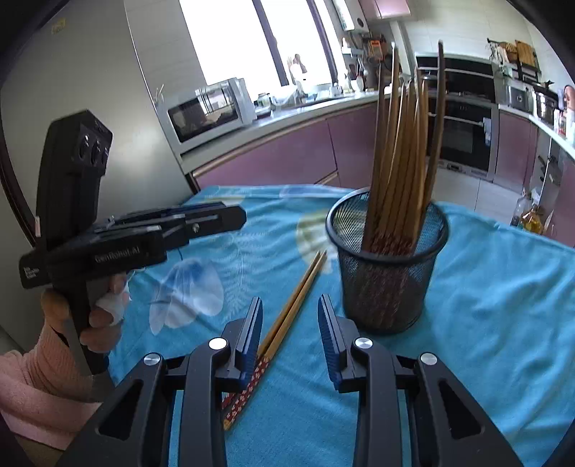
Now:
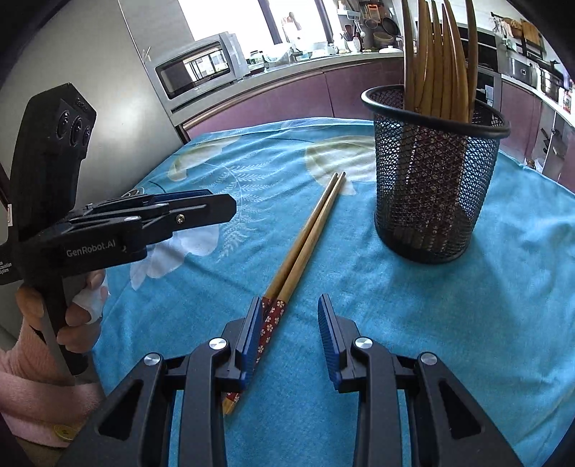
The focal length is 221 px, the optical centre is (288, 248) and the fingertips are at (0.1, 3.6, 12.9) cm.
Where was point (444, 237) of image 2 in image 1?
[390, 318]
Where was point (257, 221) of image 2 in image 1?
[254, 291]
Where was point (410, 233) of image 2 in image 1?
[363, 315]
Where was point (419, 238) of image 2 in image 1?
[369, 319]
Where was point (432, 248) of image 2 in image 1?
[380, 325]
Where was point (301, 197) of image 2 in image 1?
[289, 272]
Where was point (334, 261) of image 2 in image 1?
[308, 330]
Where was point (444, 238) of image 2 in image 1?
[390, 319]
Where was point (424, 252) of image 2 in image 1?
[375, 328]
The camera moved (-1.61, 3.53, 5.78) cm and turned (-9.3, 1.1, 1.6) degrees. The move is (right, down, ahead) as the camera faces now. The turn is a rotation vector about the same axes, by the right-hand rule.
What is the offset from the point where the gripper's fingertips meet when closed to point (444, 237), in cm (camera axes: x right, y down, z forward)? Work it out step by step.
In image 1: (390, 318)
Lens distortion: too large to triangulate
Depth ≈ 11.1 cm
Right of the camera ≈ 9.6 cm
Down from the camera ≈ -0.7 cm
From the fingertips = (right, down, depth) − fingertips = (9.6, -0.7, 11.1) − (0.1, 3.6, 12.9) = (9.5, -4.3, -1.8) cm
Between the fingers? no
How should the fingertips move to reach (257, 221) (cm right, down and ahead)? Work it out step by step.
In image 1: (254, 291)
Lens distortion: small
Without the rotation = (254, 291) rotated by (9.3, -1.1, -1.6) degrees = (251, 256)
Shift in y = 256 − 221 = 35 px
Pixels from centre = 256 − 248 = 8 px
Depth = (focal length × move down − pixels from centre × move ahead) / shift = (221 × 3.53 − 8 × 5.78) / 35 = (780.13 − 46.24) / 35 = 733.89 / 35 = 21.0 cm
Right of the camera = (x − centre x) × depth / focal length = (257 − 288) × 21.0 / 221 = -2.9 cm
Down from the camera = (y − centre y) × depth / focal length = (221 − 248) × 21.0 / 221 = -2.6 cm
From the fingertips = (right, down, depth) − fingertips = (-2.9, -2.6, 21.0) − (0.1, 3.6, 12.9) = (-3.0, -6.2, 8.1) cm
Between the fingers? no
